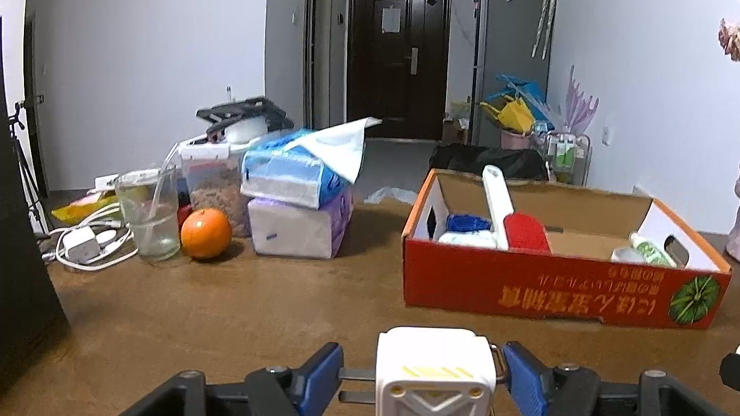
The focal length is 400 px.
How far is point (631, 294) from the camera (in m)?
0.33
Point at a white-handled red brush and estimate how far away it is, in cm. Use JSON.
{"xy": [514, 217], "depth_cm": 43.2}
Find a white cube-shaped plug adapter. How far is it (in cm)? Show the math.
Pixel: (432, 384)
Opposite edges: (375, 386), (494, 389)
Span in pixels = √((494 - 375)² + (389 - 386)²) = 119 px
Actual span ≈ 3.8 cm
Distance from the camera = focal length · actual span / span in pixels = 400 · 3.8 / 119 = 12.8 cm
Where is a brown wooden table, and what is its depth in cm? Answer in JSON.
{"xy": [213, 323], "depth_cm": 32.2}
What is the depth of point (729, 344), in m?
0.32
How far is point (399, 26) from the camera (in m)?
4.04
